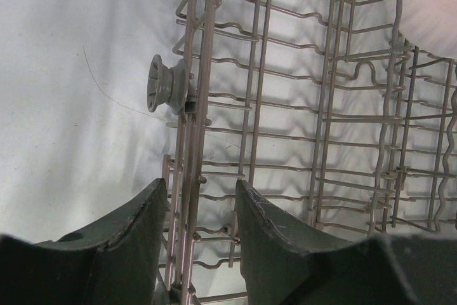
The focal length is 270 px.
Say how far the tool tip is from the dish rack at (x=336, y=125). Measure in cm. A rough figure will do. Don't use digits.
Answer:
Twenty centimetres
